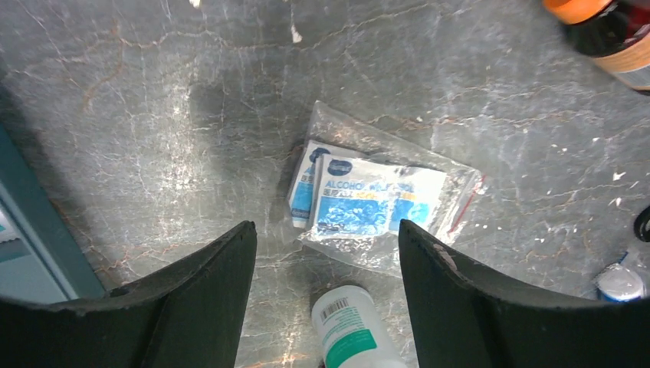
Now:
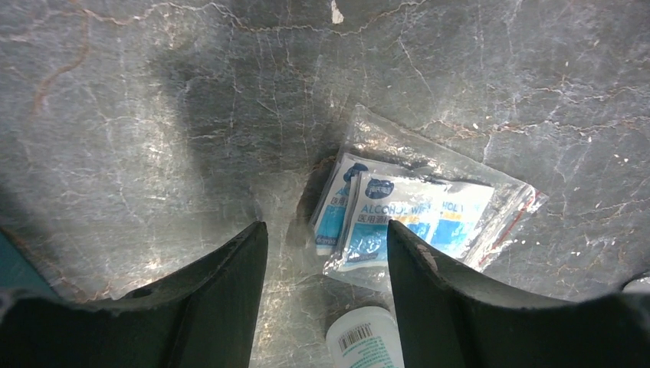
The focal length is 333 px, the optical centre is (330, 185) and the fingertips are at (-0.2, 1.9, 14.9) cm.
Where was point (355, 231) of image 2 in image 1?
[322, 204]
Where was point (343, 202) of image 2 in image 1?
[311, 179]
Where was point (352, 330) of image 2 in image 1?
[332, 303]
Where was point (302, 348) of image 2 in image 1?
[291, 327]
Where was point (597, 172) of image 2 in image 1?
[540, 160]
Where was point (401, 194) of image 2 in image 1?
[359, 173]
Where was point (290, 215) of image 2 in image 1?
[272, 195]
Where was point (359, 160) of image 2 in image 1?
[322, 145]
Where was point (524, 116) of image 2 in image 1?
[461, 111]
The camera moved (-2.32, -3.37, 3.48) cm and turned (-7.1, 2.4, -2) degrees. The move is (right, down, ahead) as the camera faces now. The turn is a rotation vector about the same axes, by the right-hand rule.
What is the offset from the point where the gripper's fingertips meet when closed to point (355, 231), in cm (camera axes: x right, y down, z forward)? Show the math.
Match in image 1: (322, 204)
Lens distortion: small
With the camera's turn undone = (322, 204) rotated by (7.1, -2.4, 2) degrees = (308, 162)
Disparity in y = 162 - 231 = -69 px
Pixels from centre = 162 - 185 = -23 px
Depth = (focal length * move down - pixels from centre * move ahead) / disparity = (333 * (-3.37) - (-23) * 3.48) / (-69) = (-1122.21 - (-80.04)) / (-69) = -1042.17 / (-69) = 15.1 cm
Right of the camera = (x - centre x) * depth / focal length = (355 - 330) * 15.1 / 333 = 1.1 cm
Down from the camera = (y - centre y) * depth / focal length = (231 - 185) * 15.1 / 333 = 2.1 cm
Offset = (right, down, depth) - fingertips = (1.1, 2.1, 15.1) - (-0.2, 1.9, 14.9) = (1.3, 0.2, 0.2) cm
If I closed now, would that point be between the fingertips? yes
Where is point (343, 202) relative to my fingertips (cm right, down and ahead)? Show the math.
Match in image 1: (311, 179)
Lens distortion: small
With the camera's turn undone = (311, 179) rotated by (7.1, -2.4, 2) degrees = (298, 136)
Disparity in y = 136 - 202 = -66 px
Pixels from centre = 136 - 185 = -49 px
Depth = (focal length * move down - pixels from centre * move ahead) / disparity = (333 * (-3.37) - (-49) * 3.48) / (-66) = (-1122.21 - (-170.52)) / (-66) = -951.69 / (-66) = 14.4 cm
Right of the camera = (x - centre x) * depth / focal length = (343 - 330) * 14.4 / 333 = 0.6 cm
Down from the camera = (y - centre y) * depth / focal length = (202 - 185) * 14.4 / 333 = 0.7 cm
Offset = (right, down, depth) - fingertips = (0.6, 0.7, 14.4) - (-0.2, 1.9, 14.9) = (0.8, -1.2, -0.5) cm
If I closed now, would that point be between the fingertips? maybe
